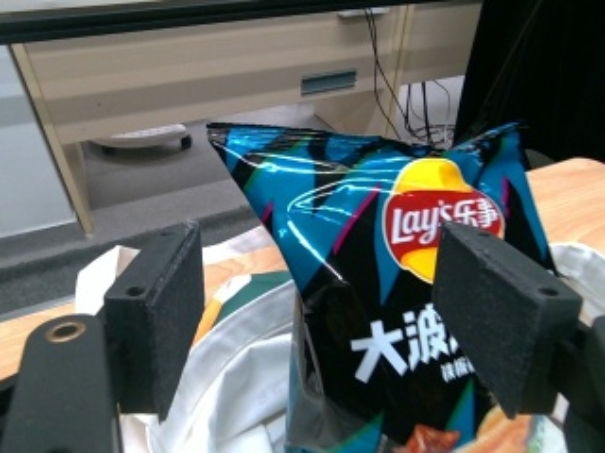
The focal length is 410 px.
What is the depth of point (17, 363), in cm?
30.7
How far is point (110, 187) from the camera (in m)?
1.579
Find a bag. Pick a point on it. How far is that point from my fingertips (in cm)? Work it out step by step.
Where the fingertips would meet: at (311, 253), depth ≈ 11.4 cm
Bag: at (386, 284), depth ≈ 15.9 cm
Ahead = object depth - fingertip depth = 15.9 - 11.4 = 4.5 cm
Right of the fingertips ≈ 3.3 cm
Down from the fingertips ≈ 1.5 cm
Distance = √(ahead² + right² + down²) = √(4.5² + 3.3² + 1.5²) = 5.8 cm
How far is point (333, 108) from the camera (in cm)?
186.6
